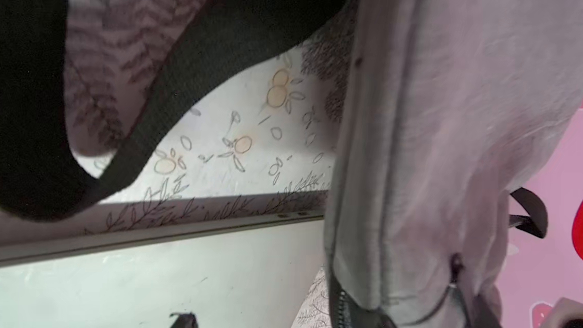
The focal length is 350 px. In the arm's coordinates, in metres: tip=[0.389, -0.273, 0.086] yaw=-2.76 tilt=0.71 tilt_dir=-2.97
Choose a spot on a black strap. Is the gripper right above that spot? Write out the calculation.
Black strap: at (2, 31)
Going straight down, the gripper lands at: (185, 195)
Gap right in the picture ≈ -0.032 m
Gap up in the picture ≈ 0.069 m
Picture right, in the arm's axes = (cos(yaw), sin(yaw)) = (cos(-2.76), sin(-2.76)) = (-0.928, -0.372)
Picture up, in the arm's axes = (-sin(yaw), cos(yaw)) = (0.372, -0.928)
Move = gap right × picture right + gap up × picture up = -0.032 × (-0.928, -0.372) + 0.069 × (0.372, -0.928) = (0.055, -0.052) m
Target = tip + move = (0.389, -0.273) + (0.055, -0.052) = (0.444, -0.325) m
Distance to move = √(0.055² + (-0.052)²) = 0.076 m
Lined up (within 0.02 m)? 0.076 ≥ 0.02, so no
